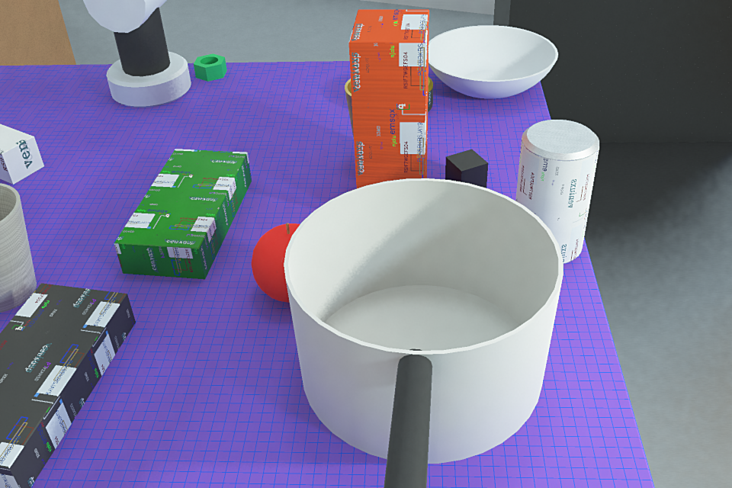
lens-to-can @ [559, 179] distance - 667 millimetres
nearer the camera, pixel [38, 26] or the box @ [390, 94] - the box @ [390, 94]
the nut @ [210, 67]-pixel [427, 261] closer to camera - pixel [427, 261]
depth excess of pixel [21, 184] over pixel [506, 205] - 253 millimetres
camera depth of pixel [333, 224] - 637 millimetres
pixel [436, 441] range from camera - 546 millimetres
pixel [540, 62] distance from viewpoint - 1015 millimetres
